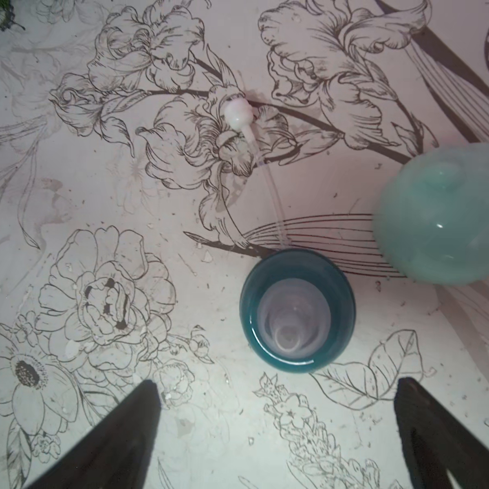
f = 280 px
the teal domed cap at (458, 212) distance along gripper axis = 4.6 cm
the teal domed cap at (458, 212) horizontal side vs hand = Right
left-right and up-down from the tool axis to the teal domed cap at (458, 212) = 7.6 cm to the right / 4.6 cm up
